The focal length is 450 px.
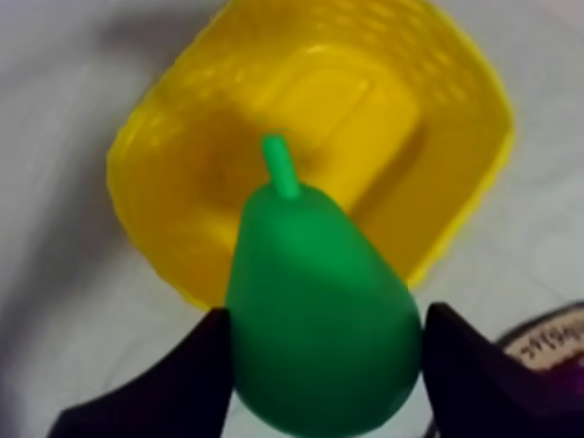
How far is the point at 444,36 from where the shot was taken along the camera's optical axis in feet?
0.88

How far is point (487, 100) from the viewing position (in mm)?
273

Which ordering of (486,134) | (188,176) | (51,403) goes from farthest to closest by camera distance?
(51,403) → (188,176) → (486,134)

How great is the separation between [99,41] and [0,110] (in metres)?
0.12

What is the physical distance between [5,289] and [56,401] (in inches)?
4.62

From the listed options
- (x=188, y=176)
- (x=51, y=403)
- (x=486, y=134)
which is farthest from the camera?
(x=51, y=403)

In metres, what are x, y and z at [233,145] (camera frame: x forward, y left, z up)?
(0.362, 0.047, 0.060)

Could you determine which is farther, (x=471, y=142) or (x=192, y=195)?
(x=192, y=195)

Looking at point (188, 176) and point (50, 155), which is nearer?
point (188, 176)

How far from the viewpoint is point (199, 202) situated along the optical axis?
0.35 meters

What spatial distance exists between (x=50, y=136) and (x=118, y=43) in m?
0.11

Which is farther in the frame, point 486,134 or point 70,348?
point 70,348

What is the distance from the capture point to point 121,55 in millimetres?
375

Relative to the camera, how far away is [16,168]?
371 millimetres

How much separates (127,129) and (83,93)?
160 mm

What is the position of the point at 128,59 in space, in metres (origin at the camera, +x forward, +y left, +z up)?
(0.375, 0.150, 0.144)

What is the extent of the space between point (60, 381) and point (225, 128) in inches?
11.04

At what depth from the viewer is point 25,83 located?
373 millimetres

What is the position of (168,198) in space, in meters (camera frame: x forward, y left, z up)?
(0.304, 0.085, 0.014)

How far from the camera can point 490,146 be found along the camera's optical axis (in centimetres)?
27.0

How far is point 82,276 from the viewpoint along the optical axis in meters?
0.37

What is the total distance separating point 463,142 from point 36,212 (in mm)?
369

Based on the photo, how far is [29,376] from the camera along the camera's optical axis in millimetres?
366
